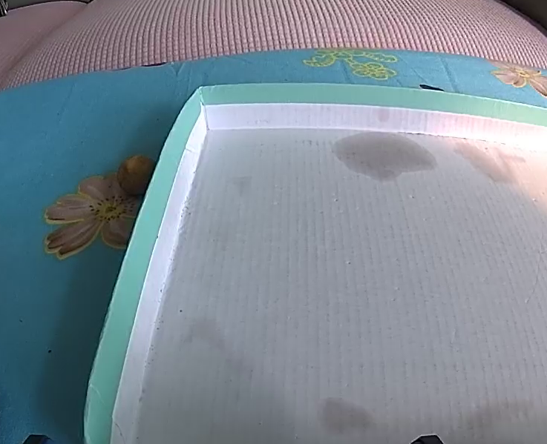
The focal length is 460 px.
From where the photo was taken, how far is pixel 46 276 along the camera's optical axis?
8.29 inches

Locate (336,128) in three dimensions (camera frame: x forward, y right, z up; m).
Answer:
(0.289, 0.041, 0.061)

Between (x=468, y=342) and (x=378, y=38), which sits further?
(x=378, y=38)

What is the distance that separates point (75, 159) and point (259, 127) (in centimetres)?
12.6

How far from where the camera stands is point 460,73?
0.37m

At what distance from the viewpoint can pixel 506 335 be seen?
0.570ft

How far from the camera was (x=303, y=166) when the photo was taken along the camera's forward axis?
26.1 cm

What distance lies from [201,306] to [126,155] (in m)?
0.14

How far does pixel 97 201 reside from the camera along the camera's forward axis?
0.26 m

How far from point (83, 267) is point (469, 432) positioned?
19.1cm

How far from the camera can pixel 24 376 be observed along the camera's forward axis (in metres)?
0.17

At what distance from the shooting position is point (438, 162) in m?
0.26

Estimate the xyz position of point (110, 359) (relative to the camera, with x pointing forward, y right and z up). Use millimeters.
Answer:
(145, -57, -46)

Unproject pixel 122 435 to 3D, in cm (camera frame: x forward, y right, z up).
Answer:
(14.1, -5.4, -7.4)

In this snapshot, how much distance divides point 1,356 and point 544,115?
351mm

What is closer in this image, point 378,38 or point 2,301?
point 2,301

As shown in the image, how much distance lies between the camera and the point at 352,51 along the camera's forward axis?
39.7 cm

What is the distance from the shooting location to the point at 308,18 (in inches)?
18.75

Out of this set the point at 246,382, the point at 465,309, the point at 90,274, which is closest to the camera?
the point at 246,382

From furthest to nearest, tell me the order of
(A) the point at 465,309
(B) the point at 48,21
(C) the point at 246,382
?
(B) the point at 48,21 > (A) the point at 465,309 > (C) the point at 246,382

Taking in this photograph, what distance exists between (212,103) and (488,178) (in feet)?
0.57

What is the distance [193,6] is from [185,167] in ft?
1.17

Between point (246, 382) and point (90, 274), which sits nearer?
point (246, 382)
